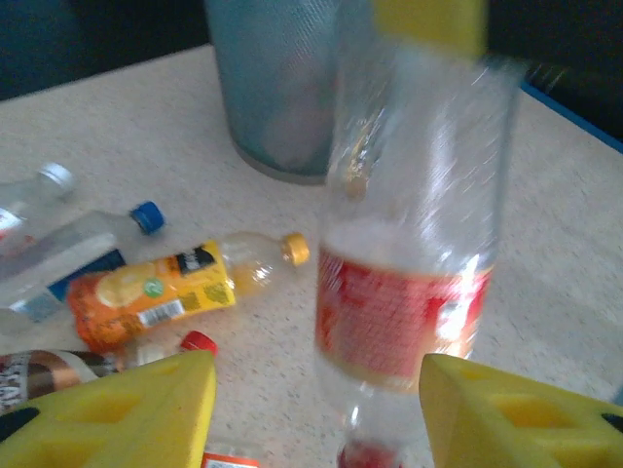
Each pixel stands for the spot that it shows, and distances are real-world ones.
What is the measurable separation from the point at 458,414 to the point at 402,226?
6.6cm

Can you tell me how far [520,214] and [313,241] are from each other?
0.869 feet

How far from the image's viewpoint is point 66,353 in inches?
11.29

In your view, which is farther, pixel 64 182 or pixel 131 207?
pixel 131 207

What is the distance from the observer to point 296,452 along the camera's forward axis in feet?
0.98

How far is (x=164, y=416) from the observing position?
0.07 m

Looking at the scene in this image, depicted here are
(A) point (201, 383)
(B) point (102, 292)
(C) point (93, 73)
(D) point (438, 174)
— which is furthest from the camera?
(C) point (93, 73)

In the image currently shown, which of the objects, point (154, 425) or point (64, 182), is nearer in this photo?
point (154, 425)

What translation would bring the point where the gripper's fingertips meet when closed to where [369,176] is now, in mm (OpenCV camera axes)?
(19, -54, 37)

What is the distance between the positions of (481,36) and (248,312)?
1.054ft

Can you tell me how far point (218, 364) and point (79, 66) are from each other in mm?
468

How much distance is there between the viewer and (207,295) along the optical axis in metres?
0.32

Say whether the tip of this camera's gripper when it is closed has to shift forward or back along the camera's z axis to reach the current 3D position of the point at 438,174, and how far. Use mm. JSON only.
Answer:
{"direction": "forward", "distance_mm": 29}

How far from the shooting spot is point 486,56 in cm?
8.2

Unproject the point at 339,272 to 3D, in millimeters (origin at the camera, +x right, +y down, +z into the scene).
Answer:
(10, 14, 134)

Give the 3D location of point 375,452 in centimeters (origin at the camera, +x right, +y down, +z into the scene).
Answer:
(2.8, 9.5, 16.3)

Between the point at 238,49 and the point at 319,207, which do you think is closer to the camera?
the point at 238,49

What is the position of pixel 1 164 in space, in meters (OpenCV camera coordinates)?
(-0.364, -0.081, 0.440)

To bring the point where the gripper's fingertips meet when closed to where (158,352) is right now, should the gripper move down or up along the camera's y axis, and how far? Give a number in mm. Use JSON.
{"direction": "down", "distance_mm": 62}

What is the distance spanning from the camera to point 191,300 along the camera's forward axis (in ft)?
1.04

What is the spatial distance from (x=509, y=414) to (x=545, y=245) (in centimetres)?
44.5

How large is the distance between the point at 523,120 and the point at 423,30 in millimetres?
589

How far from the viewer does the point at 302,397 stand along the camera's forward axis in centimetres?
32.4

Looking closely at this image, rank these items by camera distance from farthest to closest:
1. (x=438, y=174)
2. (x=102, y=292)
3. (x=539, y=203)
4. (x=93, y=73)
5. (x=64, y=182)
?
(x=93, y=73) → (x=539, y=203) → (x=64, y=182) → (x=102, y=292) → (x=438, y=174)

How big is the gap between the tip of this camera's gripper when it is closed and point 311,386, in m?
0.26

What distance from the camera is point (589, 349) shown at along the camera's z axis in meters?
0.37

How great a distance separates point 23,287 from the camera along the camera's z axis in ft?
1.01
